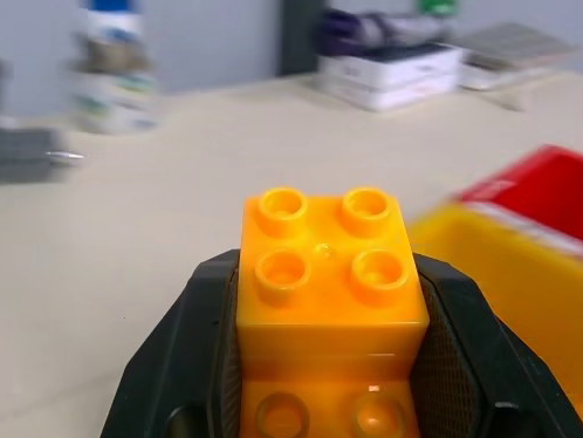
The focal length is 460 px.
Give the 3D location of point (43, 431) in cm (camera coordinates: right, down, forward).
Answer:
(-10.8, 9.3, 19.4)

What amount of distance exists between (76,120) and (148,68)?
0.09 meters

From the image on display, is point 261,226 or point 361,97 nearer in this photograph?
point 261,226

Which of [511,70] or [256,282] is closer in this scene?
[256,282]

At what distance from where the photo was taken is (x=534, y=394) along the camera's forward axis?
6.1cm

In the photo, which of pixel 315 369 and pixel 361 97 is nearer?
pixel 315 369

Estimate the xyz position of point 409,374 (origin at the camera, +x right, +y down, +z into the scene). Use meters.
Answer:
(0.021, 0.027, 0.082)

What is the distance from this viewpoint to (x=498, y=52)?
0.65 m

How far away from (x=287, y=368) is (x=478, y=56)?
66.0cm

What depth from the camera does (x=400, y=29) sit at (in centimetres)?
57.9

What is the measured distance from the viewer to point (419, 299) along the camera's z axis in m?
0.08

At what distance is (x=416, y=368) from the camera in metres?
0.08

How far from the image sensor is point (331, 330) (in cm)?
7.4

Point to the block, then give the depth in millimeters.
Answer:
(330, 296), 77 millimeters

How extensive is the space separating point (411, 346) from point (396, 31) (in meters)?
0.57

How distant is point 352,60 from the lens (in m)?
0.56

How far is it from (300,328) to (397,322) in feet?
0.05

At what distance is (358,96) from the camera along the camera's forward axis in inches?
22.36
